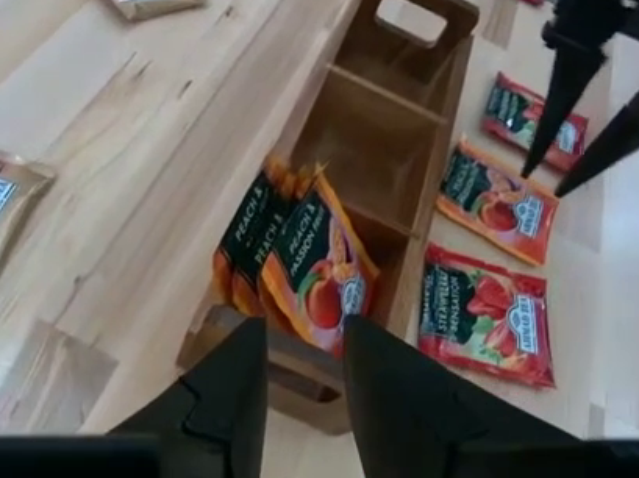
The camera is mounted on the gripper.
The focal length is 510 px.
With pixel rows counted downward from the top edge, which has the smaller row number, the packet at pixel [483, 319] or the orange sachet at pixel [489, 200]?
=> the orange sachet
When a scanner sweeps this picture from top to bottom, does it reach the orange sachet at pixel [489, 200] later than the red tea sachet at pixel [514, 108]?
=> yes
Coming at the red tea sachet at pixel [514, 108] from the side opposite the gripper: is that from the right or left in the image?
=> right
